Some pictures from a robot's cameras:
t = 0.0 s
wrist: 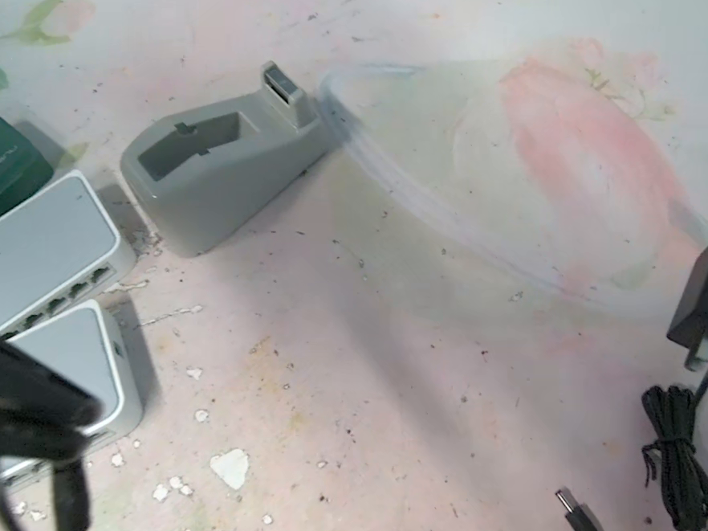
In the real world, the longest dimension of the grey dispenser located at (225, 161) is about 4.5 in.
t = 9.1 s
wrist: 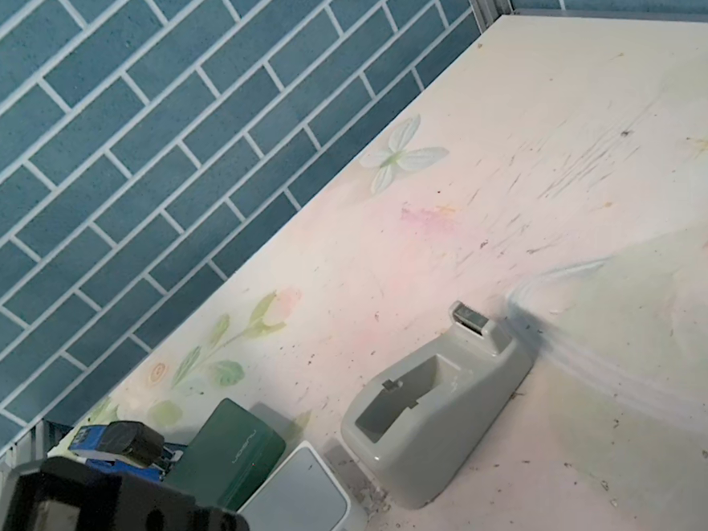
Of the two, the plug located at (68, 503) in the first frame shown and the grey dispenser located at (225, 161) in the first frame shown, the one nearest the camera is the plug.
